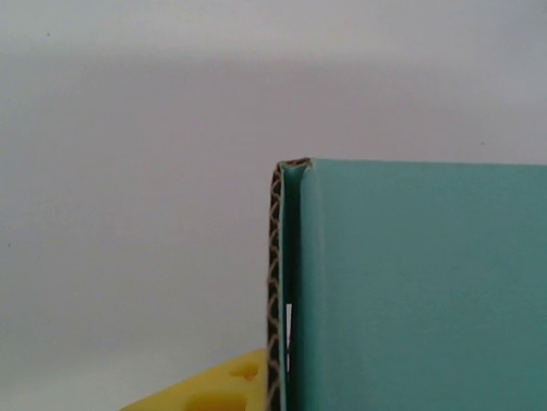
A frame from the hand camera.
1. How far is the point at (194, 337) from where the picture was taken? Write numbers in words.
seven inches
2. is the point at (433, 131) behind the point at (460, 277) depth-wise
Write 1 for yes and 0 for no.
1
3. The teal panel at (465, 322): less than 5 inches from camera? Write 1 for yes and 0 for no.
1
4. which of the point at (28, 406) and the point at (355, 278) does the camera see from farther away
the point at (28, 406)
5. Where along the depth axis is the point at (256, 326), counting from the camera? Write numbers in words.
eight inches
6. Guess how far the point at (254, 387) is from the lens. Write numbers in words.
three inches
